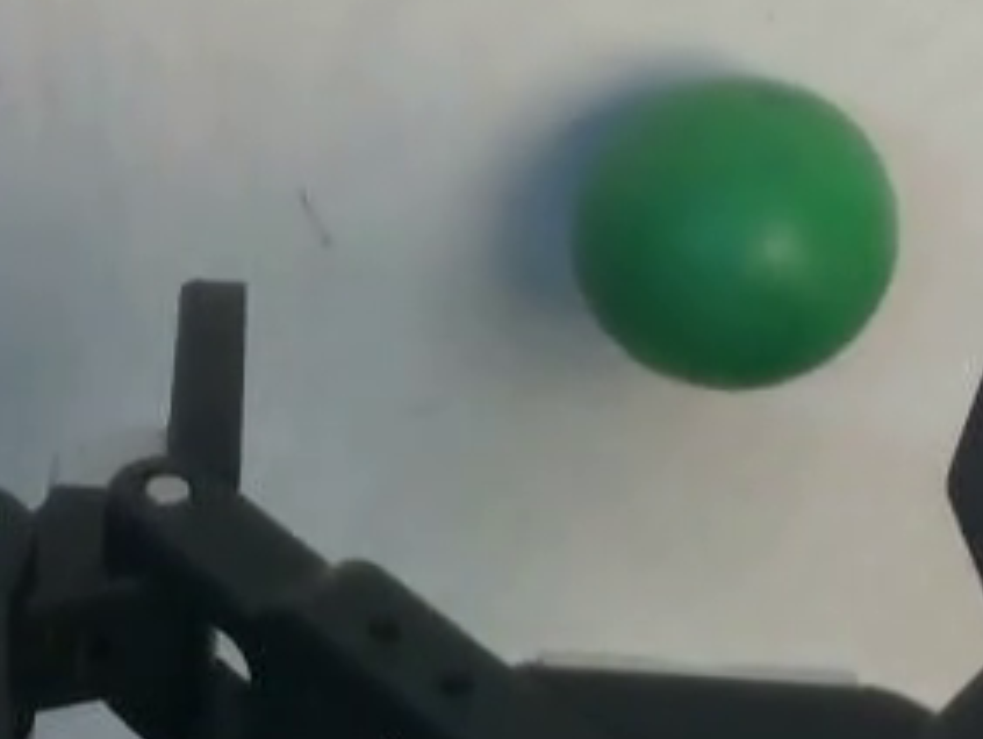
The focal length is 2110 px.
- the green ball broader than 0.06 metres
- No.
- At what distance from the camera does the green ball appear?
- 0.280 metres.
